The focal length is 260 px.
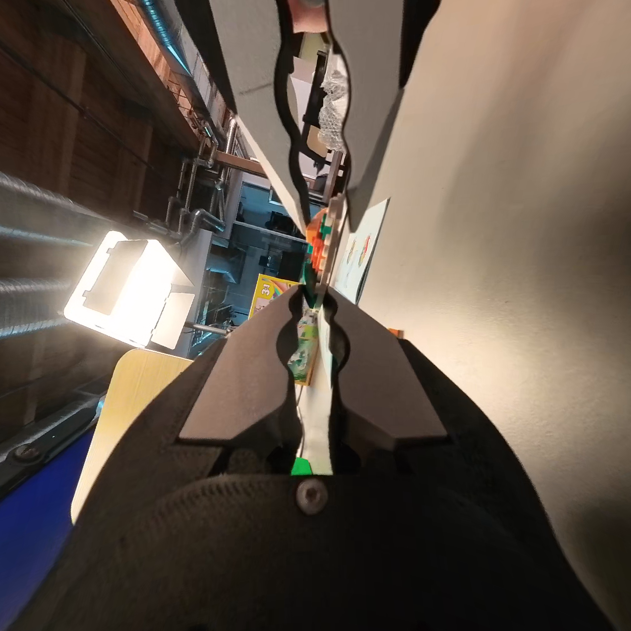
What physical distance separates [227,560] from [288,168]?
13.6cm

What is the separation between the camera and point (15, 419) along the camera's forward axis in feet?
8.629

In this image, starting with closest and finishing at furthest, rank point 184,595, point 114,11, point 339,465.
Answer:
point 184,595, point 339,465, point 114,11

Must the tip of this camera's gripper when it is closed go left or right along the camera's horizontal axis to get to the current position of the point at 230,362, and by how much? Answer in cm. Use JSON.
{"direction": "left", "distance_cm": 2.8}

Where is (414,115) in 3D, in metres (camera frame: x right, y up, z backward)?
(0.105, 0.212, -0.281)

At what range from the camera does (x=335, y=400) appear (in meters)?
0.077

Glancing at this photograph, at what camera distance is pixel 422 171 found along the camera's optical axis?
0.739 feet

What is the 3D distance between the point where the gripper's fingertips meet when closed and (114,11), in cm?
389.0

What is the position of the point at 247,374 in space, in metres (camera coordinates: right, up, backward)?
(-0.021, -0.018, -0.081)

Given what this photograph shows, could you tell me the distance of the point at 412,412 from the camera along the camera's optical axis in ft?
0.230

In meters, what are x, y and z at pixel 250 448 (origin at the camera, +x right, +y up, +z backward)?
(-0.016, -0.032, -0.064)

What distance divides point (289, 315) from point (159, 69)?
5086 mm

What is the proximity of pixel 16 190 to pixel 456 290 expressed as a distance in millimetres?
2942

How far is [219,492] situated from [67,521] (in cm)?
180.7

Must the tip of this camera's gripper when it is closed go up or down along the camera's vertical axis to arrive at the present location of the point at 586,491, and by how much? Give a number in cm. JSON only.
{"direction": "down", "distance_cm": 6.1}

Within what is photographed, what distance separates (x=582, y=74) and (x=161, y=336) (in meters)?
0.872

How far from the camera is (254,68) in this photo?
0.342ft

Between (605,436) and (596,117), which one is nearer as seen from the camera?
(605,436)

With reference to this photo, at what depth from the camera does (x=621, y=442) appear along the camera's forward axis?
0.065 m

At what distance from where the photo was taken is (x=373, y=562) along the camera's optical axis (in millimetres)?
42

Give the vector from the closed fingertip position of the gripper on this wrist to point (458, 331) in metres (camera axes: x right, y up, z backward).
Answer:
(0.072, -0.023, 0.020)

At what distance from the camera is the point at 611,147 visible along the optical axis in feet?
0.275

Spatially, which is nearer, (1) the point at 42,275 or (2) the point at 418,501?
(2) the point at 418,501

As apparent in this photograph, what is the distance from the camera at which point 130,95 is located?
3.331 m

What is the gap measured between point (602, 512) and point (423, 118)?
29.9cm

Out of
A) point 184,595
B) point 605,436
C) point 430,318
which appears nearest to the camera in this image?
point 184,595

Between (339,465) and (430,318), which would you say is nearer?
(430,318)
